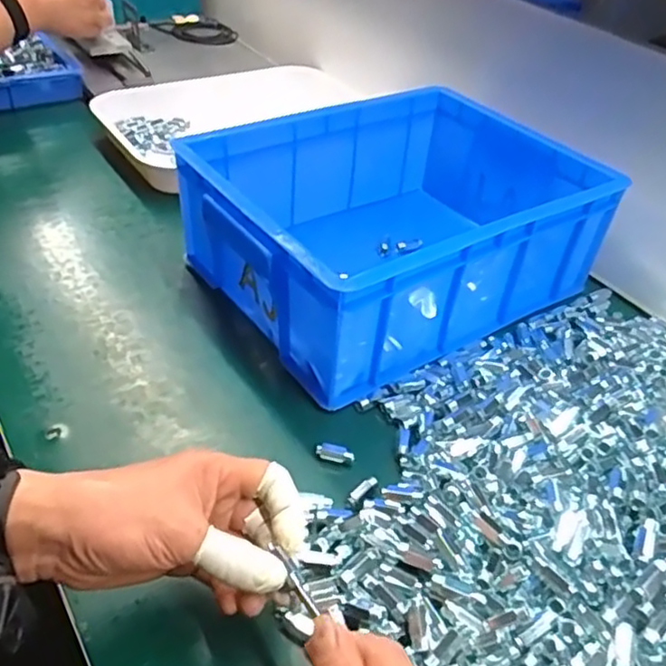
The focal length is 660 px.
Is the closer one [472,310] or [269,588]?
[269,588]

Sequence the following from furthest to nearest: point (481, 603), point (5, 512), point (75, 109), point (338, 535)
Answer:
point (75, 109)
point (338, 535)
point (481, 603)
point (5, 512)

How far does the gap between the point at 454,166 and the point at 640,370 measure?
333mm

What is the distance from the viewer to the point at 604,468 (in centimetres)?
45.0

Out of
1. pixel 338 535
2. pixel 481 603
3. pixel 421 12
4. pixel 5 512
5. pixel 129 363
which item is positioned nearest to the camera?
pixel 5 512

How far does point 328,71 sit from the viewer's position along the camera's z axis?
3.306 feet

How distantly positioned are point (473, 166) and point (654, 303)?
0.789 ft

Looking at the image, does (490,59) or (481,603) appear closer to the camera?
(481,603)

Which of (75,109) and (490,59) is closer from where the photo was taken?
(490,59)

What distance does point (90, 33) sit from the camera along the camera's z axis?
2.999 feet

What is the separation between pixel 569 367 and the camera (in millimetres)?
551

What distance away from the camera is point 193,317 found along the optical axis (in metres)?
0.603

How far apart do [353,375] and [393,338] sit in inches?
2.06

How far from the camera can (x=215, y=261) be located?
0.595m

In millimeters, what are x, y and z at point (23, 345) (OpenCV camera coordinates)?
(-261, 10, 555)

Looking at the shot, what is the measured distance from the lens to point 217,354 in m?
0.572

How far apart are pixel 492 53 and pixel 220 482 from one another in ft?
2.001

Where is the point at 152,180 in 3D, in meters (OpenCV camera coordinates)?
(-0.206, -0.174, 0.752)

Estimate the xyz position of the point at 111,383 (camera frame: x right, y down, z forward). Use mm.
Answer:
(-178, 40, 531)

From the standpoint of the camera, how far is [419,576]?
1.310 ft

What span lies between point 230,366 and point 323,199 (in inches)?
9.76

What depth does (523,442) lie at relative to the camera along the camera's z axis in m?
0.494

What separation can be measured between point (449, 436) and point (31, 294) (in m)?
0.396
